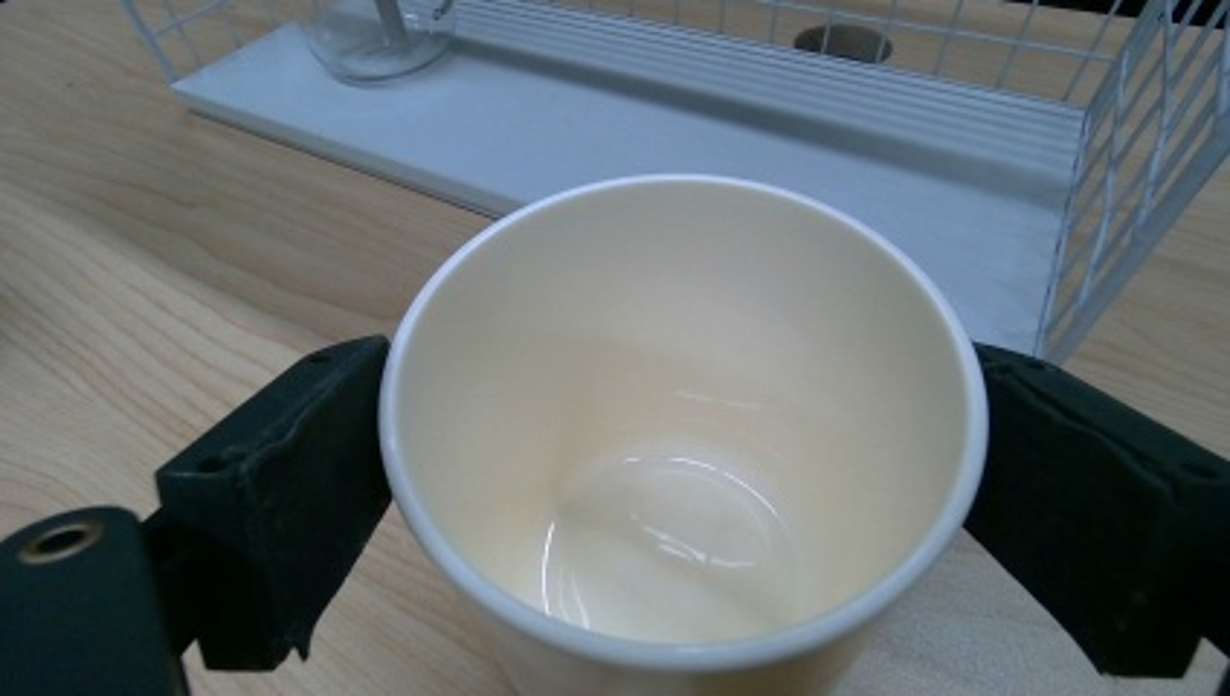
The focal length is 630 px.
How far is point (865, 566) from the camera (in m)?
0.096
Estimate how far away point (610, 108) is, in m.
0.268
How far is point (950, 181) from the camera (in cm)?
22.5
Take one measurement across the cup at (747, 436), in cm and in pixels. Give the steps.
Physical size ≈ 7.3 cm
Edges: (381, 436), (984, 436)
Apparent size = 984 − 381 = 603 px
